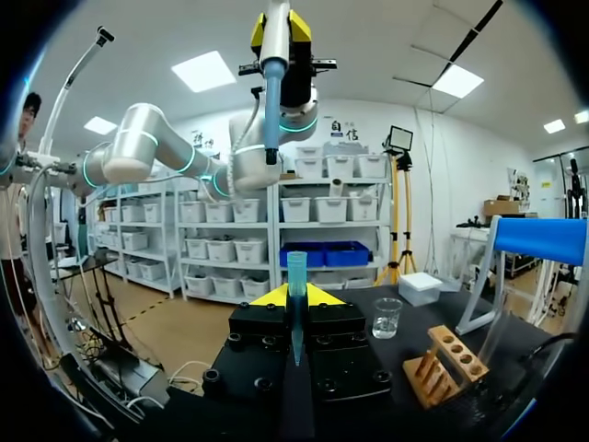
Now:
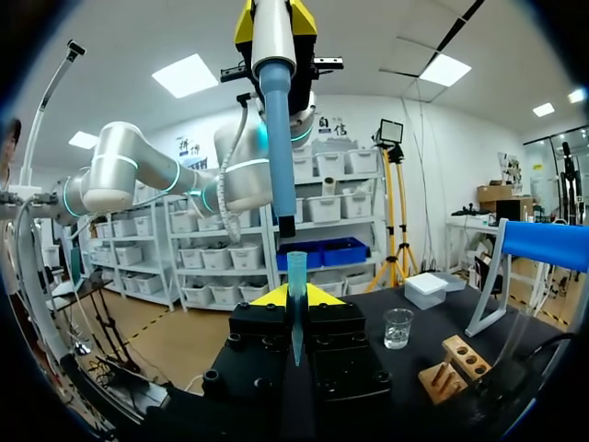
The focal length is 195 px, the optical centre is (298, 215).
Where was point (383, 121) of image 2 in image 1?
[393, 127]
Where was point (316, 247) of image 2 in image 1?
[319, 247]
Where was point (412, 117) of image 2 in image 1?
[423, 127]
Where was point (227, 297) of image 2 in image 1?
[228, 290]
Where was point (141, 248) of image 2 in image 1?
[147, 234]
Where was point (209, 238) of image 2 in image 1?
[215, 230]
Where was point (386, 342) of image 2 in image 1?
[375, 332]
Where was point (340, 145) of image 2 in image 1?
[351, 150]
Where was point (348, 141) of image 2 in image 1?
[359, 146]
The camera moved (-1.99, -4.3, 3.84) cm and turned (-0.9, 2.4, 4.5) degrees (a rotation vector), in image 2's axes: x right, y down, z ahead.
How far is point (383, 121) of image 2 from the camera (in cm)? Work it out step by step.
Match in image 1: (393, 127)
Lens distortion: too large to triangulate
Depth by eye ≈ 144.8 cm
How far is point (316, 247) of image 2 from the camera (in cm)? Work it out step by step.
Match in image 1: (319, 247)
Lens distortion: small
With the camera's turn undone = (319, 247) rotated by (0.9, -2.4, -4.5) degrees = (313, 242)
Shift in y = 242 − 247 = -5 px, too small to triangulate
Depth by eye ≈ 215.9 cm
